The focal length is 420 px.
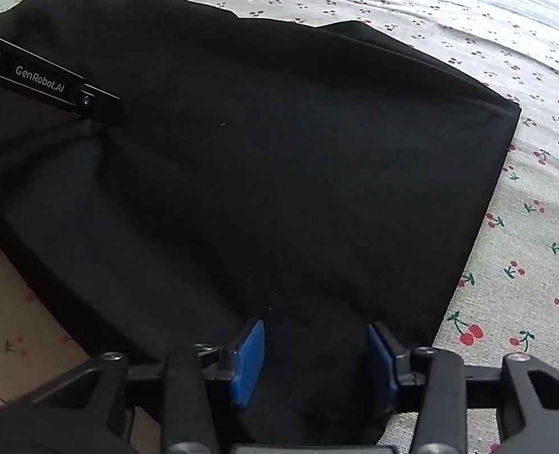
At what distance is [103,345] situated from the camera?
14.5cm

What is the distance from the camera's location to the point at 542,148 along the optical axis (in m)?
0.258

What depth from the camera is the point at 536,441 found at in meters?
0.051

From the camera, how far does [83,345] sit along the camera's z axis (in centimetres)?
15.0

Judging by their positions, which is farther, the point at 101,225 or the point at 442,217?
the point at 442,217

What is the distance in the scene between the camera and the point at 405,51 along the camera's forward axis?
0.301m

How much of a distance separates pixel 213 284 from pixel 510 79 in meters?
0.329

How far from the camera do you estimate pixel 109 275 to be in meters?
0.162

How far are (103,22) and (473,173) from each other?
33.2cm

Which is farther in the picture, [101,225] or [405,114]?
[405,114]

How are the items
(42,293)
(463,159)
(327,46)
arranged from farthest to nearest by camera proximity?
(327,46) → (463,159) → (42,293)

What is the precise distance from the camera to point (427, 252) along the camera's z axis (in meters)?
0.191

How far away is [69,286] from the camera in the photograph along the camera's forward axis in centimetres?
15.8

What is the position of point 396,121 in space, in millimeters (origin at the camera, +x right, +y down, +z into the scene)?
(74, -68, 256)

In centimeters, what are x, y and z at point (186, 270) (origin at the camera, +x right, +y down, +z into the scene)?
(-3.8, 1.7, 16.7)

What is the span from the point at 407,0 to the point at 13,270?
494mm

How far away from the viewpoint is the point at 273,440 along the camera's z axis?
0.126 m

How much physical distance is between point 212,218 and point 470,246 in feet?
0.416

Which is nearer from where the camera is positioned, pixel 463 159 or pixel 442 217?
pixel 442 217

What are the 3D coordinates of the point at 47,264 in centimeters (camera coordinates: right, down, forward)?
(-10.4, 1.6, 16.7)

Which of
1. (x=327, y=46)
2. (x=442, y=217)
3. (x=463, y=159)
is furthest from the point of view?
(x=327, y=46)

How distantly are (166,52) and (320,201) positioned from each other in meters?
0.192

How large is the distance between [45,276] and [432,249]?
0.181 meters
